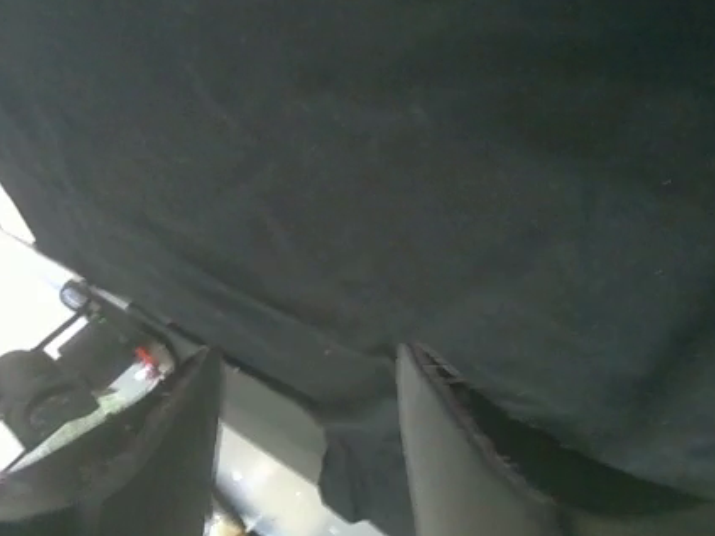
Is the gap between the camera and the surface at (158,176) smaller than 8 inches? No
What depth does the camera see the surface at (371,337) at? Reply in plain English. Roughly 12.2 inches.
Give the depth of the surface at (666,166) relative to the camera. Reply in plain English. Depth: 6.3 inches.
Looking from the camera, how much further away is the surface at (335,525) than the surface at (232,362)? Reply in plain English. Close to 4.2 inches.
Quick one: depth of the surface at (325,205)? Reply in plain English. It's 10.4 inches away.
